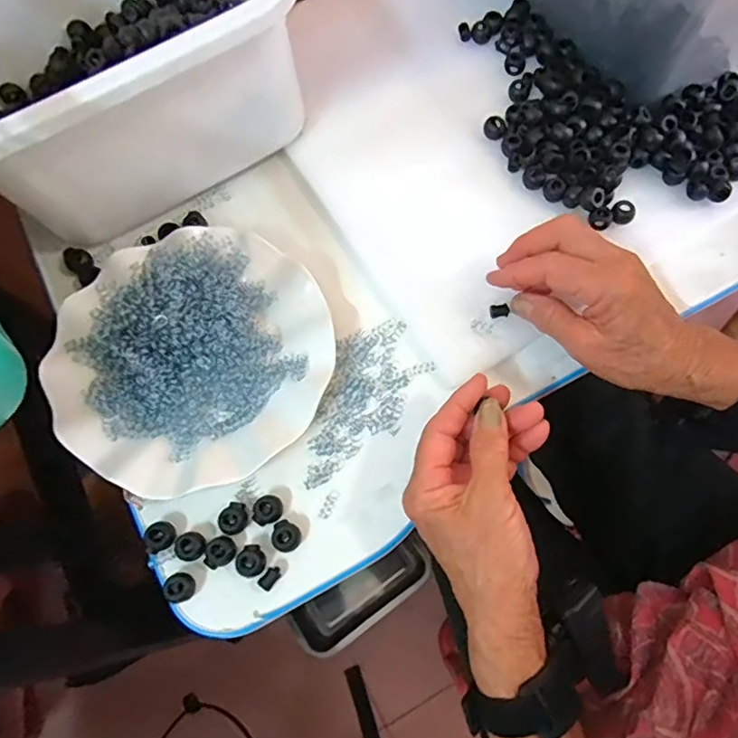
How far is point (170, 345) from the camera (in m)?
0.347
